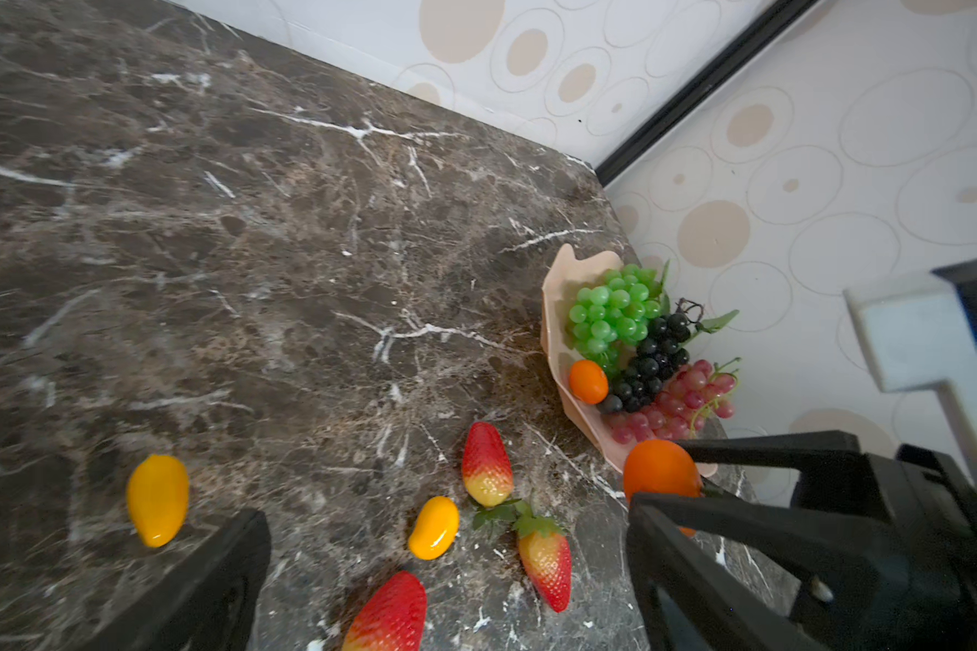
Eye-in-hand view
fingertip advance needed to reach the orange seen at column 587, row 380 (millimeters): 252
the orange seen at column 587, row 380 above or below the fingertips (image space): above
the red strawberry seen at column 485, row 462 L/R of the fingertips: right
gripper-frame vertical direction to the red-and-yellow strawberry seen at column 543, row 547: down
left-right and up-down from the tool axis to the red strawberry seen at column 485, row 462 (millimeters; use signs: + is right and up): (31, -121)
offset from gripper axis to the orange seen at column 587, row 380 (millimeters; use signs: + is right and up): (150, -135)
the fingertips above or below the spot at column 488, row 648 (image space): above
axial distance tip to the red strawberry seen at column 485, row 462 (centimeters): 13.7
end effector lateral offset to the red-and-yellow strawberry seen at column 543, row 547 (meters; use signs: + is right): 0.073
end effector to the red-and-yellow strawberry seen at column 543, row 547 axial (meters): 0.109
